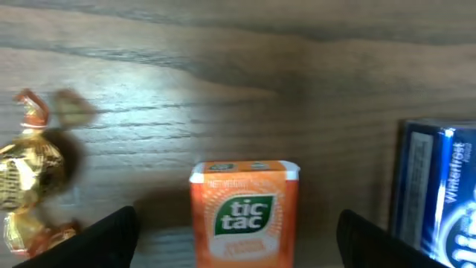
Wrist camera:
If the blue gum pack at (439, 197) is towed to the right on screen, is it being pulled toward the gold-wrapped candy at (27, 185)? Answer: no
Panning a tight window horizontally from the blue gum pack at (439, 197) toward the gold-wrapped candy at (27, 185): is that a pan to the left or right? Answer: left
